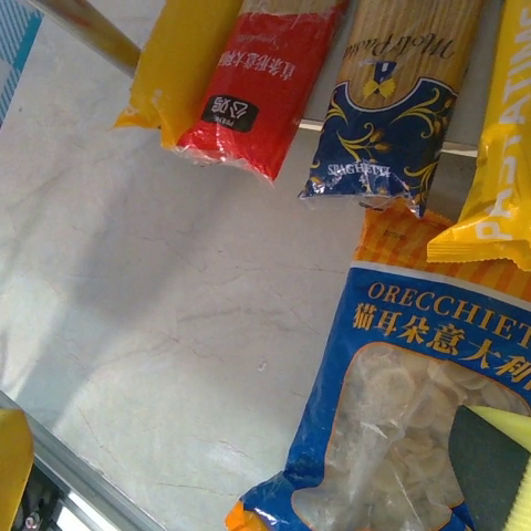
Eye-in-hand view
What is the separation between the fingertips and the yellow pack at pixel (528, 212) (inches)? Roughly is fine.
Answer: 7 inches
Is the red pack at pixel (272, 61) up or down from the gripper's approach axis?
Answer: up
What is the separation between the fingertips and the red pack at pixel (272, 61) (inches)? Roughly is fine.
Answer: 10 inches
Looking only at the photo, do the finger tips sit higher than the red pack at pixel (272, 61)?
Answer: no
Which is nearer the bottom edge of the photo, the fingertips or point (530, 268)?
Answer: the fingertips
